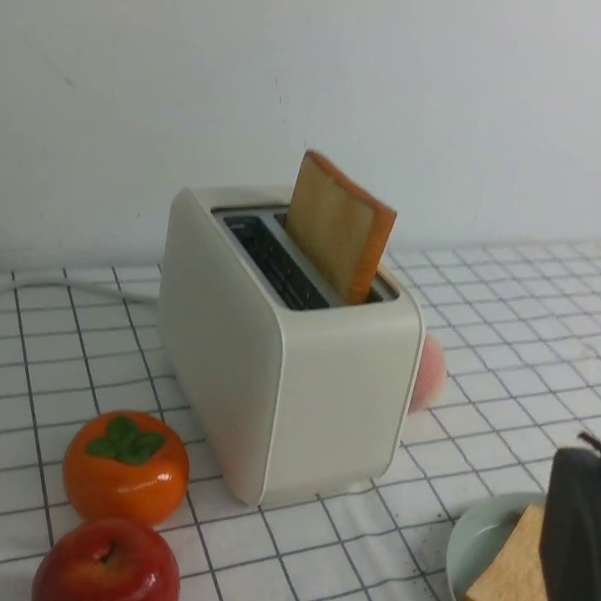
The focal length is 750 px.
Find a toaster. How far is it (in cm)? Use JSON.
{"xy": [287, 383], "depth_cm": 47.0}
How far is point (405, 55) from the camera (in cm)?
77.5
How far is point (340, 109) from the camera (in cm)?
78.4
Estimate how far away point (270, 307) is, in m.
0.459
